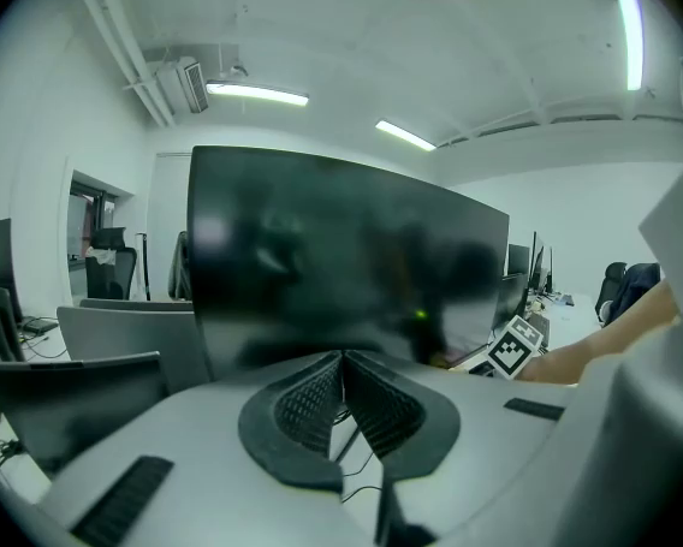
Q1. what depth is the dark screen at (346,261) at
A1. 21.0 centimetres

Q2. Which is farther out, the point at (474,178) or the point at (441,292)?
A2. The point at (474,178)

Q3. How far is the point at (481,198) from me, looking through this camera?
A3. 281.1 centimetres

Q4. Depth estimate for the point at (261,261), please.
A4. 17.6 centimetres

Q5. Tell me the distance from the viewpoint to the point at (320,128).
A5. 240.7 centimetres

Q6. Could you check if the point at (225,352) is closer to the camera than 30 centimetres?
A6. Yes

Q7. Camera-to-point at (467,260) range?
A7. 30.5 centimetres

